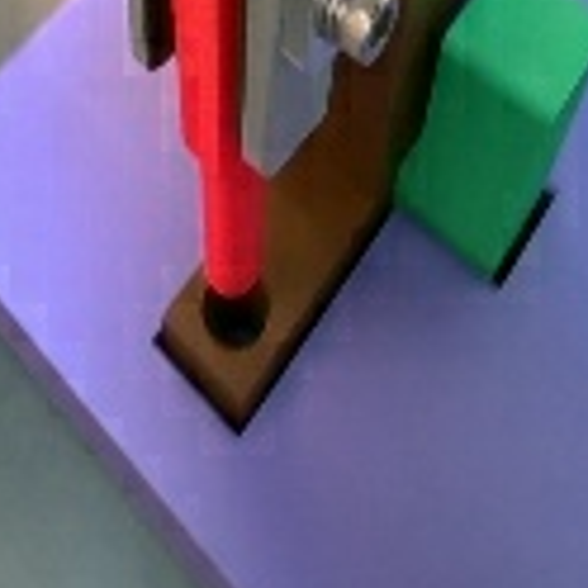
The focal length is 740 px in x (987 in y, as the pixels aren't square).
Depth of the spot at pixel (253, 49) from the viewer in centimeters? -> 12.5
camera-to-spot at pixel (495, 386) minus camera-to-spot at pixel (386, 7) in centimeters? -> 9.8
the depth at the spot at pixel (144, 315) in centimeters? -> 21.7
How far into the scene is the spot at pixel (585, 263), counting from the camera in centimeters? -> 22.9
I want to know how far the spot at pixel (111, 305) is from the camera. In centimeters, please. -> 21.7
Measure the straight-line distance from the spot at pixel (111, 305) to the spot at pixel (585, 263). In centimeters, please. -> 13.9
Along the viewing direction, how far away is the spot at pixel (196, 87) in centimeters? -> 14.7
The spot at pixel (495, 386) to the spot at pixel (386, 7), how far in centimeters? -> 11.8
